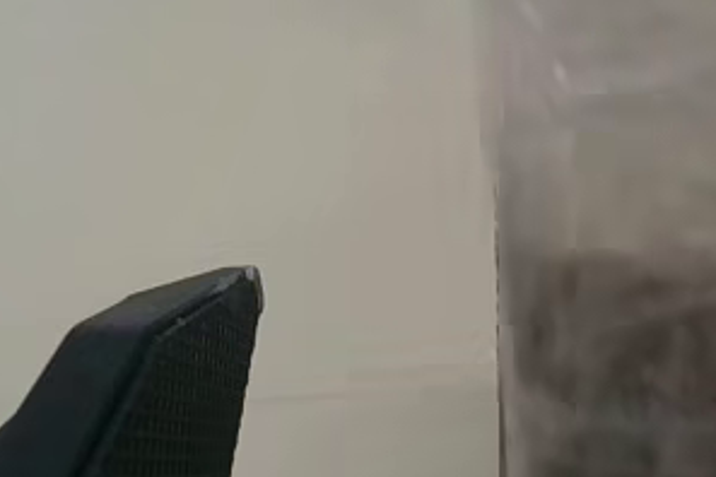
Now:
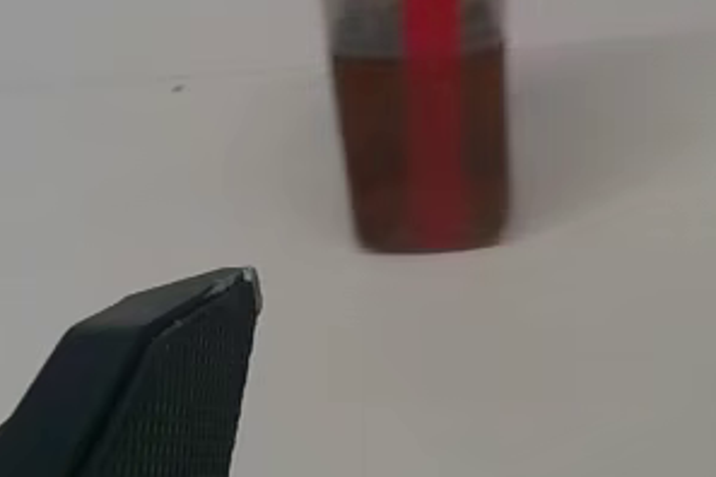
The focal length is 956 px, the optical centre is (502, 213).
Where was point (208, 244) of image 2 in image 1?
out of view
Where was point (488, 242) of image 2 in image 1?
out of view
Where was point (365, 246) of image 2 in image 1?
out of view
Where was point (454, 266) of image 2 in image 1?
out of view
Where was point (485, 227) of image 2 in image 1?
out of view
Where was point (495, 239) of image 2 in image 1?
out of view
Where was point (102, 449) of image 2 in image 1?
on the gripper
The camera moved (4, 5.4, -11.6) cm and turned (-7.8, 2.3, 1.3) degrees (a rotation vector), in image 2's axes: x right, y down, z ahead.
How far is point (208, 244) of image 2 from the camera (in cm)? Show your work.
Match in image 1: out of view, so can't triangulate
Estimated depth ≈ 24.8 cm
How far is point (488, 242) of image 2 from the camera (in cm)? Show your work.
Match in image 1: out of view, so can't triangulate
Estimated depth ≈ 24.7 cm
